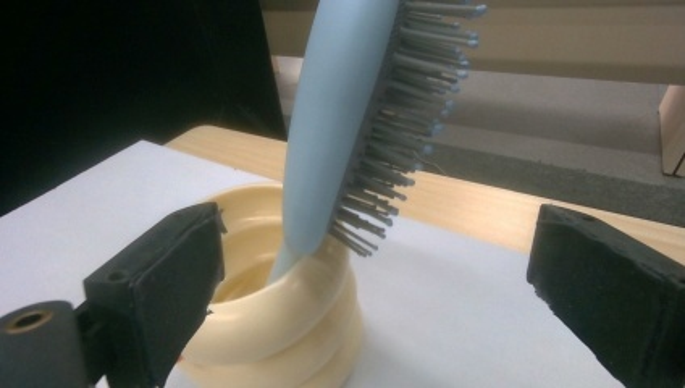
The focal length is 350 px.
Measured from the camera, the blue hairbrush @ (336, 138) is 9.4 cm away.
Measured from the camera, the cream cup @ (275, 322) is 14.4 cm away.
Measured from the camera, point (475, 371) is 20.4 cm away.
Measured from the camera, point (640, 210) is 116.7 cm away.
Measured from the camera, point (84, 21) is 104.2 cm away.
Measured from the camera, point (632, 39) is 110.2 cm away.
